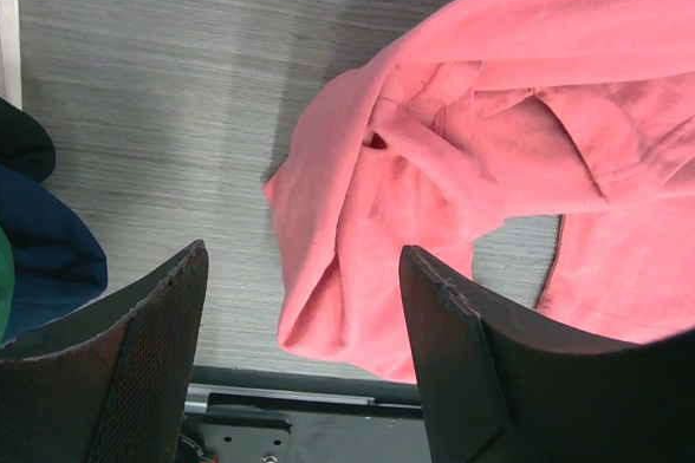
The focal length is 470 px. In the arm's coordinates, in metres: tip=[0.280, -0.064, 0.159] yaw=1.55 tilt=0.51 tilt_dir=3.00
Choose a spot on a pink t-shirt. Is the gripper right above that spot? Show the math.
Pink t-shirt: pixel (541, 96)
Spot straight below the gripper: (296, 162)
Error right in the image ≈ 0.139 m
Error up in the image ≈ 0.028 m
Image right, in the arm's axes = (cos(yaw), sin(yaw)) = (cos(1.55), sin(1.55)) = (0.021, 1.000)
Image up, in the arm's axes = (-sin(yaw), cos(yaw)) = (-1.000, 0.021)
Move = error right × image right + error up × image up = 0.139 × (0.021, 1.000) + 0.028 × (-1.000, 0.021) = (-0.025, 0.140) m
New position = tip + move = (0.280, -0.064) + (-0.025, 0.140) = (0.255, 0.076) m
Distance to move = √((-0.025)² + 0.140²) = 0.142 m
Lined up (within 0.02 m)? 0.142 ≥ 0.02, so no
